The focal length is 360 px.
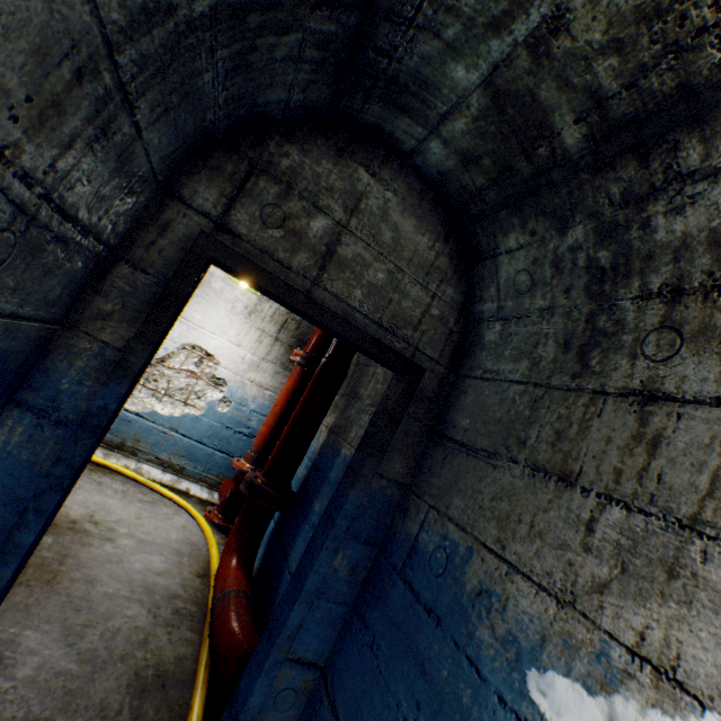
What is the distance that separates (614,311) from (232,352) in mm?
4345

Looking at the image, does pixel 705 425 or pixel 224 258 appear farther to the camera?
pixel 224 258

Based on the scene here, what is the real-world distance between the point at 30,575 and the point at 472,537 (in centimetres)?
274

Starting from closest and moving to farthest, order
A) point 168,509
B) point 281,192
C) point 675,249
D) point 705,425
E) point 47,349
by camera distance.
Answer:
point 705,425 → point 675,249 → point 47,349 → point 281,192 → point 168,509

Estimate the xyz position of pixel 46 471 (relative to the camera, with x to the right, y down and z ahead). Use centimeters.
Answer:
(-120, 42, 137)

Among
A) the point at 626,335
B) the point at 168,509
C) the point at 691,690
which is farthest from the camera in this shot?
the point at 168,509

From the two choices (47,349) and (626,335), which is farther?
(47,349)

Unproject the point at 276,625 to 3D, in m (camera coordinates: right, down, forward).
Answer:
(-0.41, 1.29, 1.75)

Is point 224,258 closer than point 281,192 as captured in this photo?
Yes

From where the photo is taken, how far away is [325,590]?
178 cm

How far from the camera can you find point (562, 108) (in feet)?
4.02

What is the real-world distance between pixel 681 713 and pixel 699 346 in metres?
0.88

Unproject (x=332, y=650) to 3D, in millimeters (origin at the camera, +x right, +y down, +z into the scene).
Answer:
(-136, 1434, 1782)

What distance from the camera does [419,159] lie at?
70.9 inches

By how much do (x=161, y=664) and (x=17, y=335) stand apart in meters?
2.13

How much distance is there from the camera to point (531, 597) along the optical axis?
3.69ft

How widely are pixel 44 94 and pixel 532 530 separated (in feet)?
5.68

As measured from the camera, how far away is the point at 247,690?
1681 mm

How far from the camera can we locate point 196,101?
48.6 inches

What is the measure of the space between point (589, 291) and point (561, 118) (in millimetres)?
613

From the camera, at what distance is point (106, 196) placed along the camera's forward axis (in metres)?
1.17

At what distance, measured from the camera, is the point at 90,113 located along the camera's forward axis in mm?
879

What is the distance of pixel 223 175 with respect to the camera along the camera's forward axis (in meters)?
1.57
